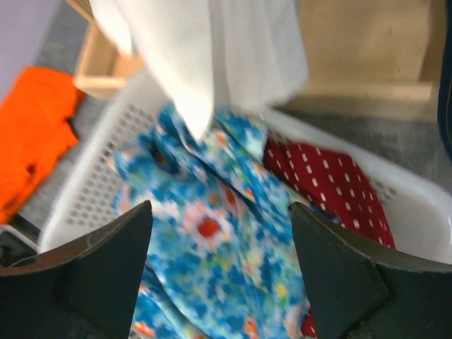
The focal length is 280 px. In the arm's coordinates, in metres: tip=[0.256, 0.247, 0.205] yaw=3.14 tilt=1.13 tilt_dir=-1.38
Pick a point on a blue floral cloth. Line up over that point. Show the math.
Blue floral cloth: pixel (212, 247)
Where the gripper would land: (266, 218)
Offset right in the picture ≈ -0.049 m
Offset up in the picture ≈ -0.025 m
Picture right, in the arm's axes = (cos(yaw), sin(yaw)) = (cos(3.14), sin(3.14)) = (-1.000, 0.002)
Picture up, in the arm's axes = (-sin(yaw), cos(yaw)) = (-0.002, -1.000)
Move = offset right × picture right + offset up × picture up = -0.049 × (-1.000, 0.002) + (-0.025) × (-0.002, -1.000) = (0.049, 0.025) m
Goal = tip + move = (0.256, 0.247) + (0.049, 0.025) = (0.305, 0.272) m
Distance to move = √(0.049² + 0.025²) = 0.055 m
Lined up to begin with (within 0.02 m)? 0.055 ≥ 0.02, so no
